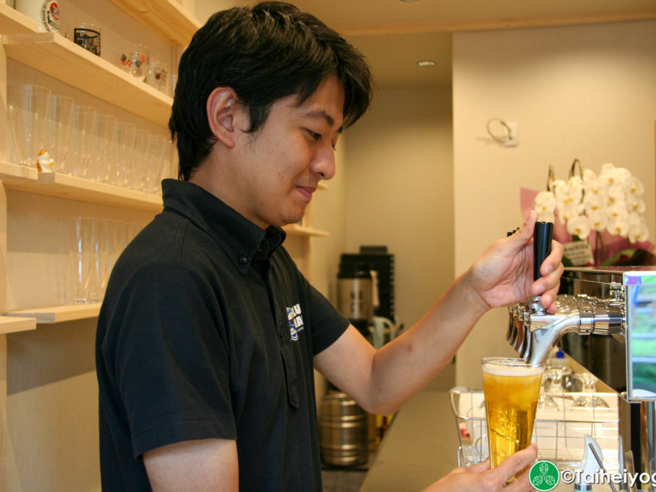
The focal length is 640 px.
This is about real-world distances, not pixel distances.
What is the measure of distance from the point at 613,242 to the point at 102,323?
9.32 ft

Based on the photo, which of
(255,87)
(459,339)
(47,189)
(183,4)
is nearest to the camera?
(255,87)

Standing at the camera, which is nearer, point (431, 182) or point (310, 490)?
point (310, 490)

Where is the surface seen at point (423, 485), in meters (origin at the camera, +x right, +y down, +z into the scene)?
(0.21, 0.52, 1.40)

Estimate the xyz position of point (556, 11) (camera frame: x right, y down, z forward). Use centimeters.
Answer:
(138, -141, 389)

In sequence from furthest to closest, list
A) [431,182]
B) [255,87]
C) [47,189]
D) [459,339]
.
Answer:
[431,182], [47,189], [459,339], [255,87]

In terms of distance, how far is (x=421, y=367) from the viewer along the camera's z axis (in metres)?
1.24

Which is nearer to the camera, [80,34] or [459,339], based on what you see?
[459,339]

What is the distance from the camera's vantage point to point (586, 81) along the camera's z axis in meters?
4.04

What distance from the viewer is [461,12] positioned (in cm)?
392

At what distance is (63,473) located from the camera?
1733 mm

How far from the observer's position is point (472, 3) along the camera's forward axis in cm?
378

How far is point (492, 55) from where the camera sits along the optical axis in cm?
412

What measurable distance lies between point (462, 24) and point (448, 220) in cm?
215

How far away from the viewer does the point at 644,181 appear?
3977mm

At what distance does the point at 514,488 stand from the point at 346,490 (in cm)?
328

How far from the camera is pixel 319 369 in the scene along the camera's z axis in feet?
4.44

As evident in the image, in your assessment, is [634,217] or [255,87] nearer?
[255,87]

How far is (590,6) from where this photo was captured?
3.84 meters

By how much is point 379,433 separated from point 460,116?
8.00ft

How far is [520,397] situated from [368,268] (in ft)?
14.2

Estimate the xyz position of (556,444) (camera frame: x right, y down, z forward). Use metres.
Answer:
(0.45, 0.39, 1.28)

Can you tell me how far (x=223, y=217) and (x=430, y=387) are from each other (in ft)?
17.0
